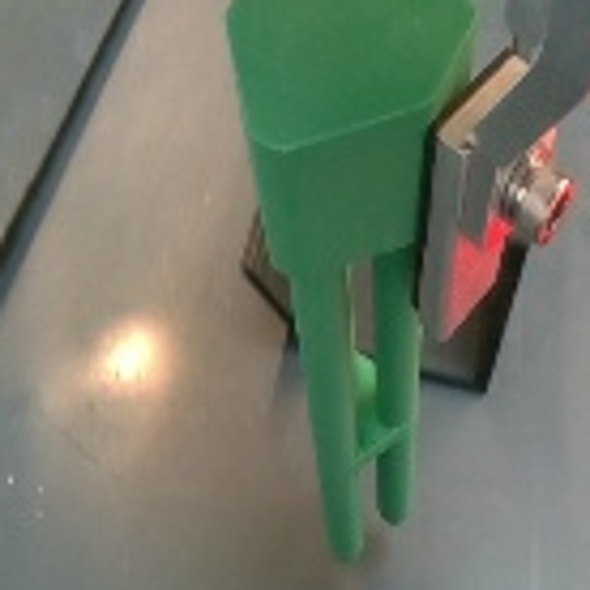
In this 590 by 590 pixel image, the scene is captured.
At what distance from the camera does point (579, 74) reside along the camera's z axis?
0.095 meters

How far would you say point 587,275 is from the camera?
1.017ft

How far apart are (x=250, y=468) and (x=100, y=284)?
0.102 metres

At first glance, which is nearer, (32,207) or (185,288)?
(185,288)

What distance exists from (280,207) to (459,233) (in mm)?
34

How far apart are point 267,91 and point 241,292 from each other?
0.194 metres

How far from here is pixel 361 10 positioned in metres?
0.124

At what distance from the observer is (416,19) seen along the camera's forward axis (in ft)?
0.399

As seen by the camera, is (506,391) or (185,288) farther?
(185,288)

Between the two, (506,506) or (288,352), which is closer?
(506,506)

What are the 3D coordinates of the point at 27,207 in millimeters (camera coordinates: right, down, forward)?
(-130, -32, 336)

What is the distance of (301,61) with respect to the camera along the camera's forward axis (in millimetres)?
121

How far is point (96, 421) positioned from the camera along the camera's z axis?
28.2 centimetres

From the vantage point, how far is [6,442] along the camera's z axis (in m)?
0.278

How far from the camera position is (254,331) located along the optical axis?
301mm

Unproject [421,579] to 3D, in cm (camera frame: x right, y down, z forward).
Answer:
(4.8, 8.1, 24.6)

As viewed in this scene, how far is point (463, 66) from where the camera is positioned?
0.395ft

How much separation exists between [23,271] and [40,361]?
4.1 cm

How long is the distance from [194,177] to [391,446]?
0.180 meters

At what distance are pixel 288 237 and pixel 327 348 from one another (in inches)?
1.31

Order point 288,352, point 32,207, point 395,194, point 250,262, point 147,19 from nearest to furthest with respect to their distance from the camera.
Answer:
point 395,194 < point 250,262 < point 288,352 < point 32,207 < point 147,19

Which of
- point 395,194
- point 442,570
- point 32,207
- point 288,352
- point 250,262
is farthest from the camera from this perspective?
point 32,207

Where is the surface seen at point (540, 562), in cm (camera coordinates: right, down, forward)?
(9.4, 7.7, 24.6)
